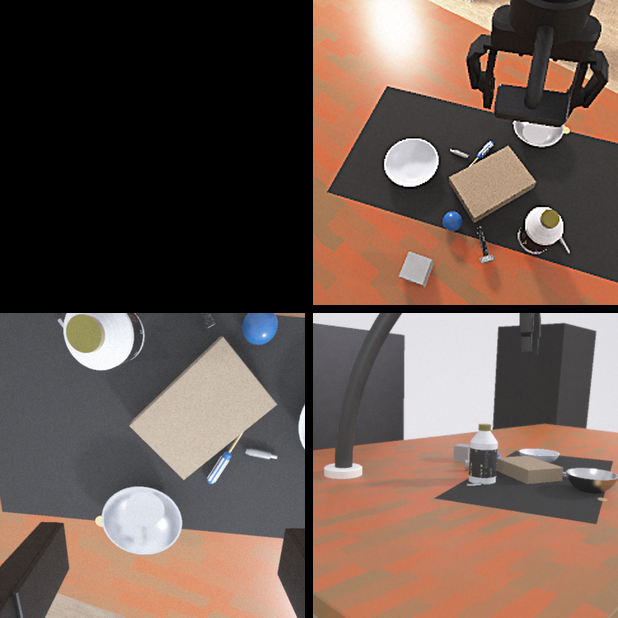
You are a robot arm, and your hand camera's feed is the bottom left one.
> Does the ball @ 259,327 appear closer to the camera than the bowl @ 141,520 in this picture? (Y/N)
Y
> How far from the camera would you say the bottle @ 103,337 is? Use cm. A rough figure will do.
I'd estimate 26 cm.
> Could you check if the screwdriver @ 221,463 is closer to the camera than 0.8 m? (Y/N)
Y
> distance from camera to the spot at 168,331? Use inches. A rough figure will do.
That's 15 in.
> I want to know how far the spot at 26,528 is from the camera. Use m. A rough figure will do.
0.52 m or so.
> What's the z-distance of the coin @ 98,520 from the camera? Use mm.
Roughly 496 mm from the viewpoint.
